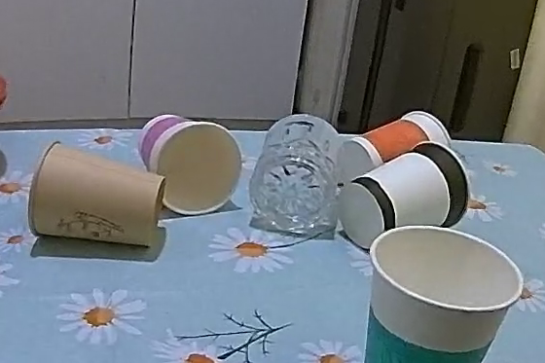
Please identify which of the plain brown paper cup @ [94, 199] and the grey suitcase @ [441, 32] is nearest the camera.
the plain brown paper cup

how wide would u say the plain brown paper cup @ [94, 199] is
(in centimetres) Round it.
6 cm

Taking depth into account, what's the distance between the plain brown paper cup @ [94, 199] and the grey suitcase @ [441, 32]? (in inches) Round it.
44 in

